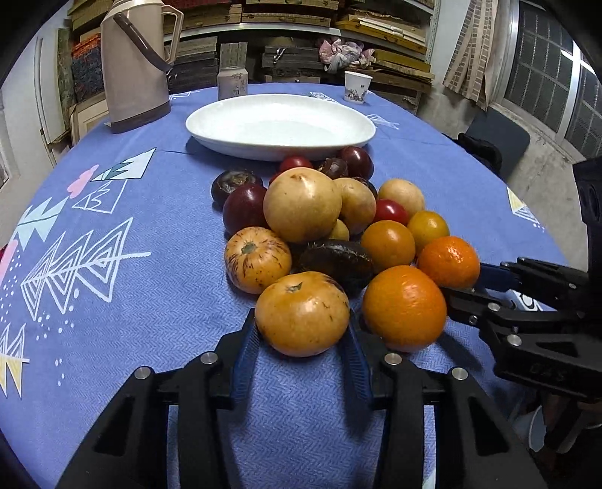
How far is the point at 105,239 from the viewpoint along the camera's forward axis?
0.15 metres

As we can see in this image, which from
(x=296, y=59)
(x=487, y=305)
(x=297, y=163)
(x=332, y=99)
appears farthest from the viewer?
(x=296, y=59)

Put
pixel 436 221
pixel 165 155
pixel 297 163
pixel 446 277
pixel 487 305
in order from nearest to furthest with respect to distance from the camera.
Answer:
1. pixel 487 305
2. pixel 446 277
3. pixel 436 221
4. pixel 297 163
5. pixel 165 155

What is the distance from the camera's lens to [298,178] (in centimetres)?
12.1

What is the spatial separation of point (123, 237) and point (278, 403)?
6.95 inches

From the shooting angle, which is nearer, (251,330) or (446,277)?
(251,330)

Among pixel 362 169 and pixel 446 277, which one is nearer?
pixel 446 277

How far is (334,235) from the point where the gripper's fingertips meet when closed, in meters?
0.05

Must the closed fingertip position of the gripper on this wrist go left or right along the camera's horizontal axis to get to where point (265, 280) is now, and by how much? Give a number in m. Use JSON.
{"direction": "left", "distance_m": 0.019}

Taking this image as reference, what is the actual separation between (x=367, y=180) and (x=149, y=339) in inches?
8.86

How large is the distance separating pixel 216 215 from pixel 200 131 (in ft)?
0.53

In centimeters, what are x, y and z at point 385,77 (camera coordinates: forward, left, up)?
(112.0, -55.6, 118.5)

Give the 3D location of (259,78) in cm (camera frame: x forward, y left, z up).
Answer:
(123.0, 29.6, 122.7)

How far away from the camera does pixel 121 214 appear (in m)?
0.17

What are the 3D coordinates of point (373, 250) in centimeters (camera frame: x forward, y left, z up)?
(14.1, -4.5, 0.3)

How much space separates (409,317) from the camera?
0.09 m

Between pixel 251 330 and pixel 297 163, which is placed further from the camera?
pixel 297 163

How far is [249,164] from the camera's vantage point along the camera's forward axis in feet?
0.77

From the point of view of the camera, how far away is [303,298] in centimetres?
9.4

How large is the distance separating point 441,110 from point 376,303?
1.89 m

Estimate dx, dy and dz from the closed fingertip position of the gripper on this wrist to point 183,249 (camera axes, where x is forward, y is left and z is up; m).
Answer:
(0.023, 0.087, 0.040)

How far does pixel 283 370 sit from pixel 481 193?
360 millimetres

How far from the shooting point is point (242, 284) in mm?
121

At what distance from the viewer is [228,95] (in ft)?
1.23

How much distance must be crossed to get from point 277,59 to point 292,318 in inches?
60.37

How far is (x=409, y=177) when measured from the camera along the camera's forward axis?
25.5 cm

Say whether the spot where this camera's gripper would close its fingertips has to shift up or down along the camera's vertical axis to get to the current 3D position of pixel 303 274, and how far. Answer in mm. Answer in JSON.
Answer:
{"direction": "up", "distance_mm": 26}
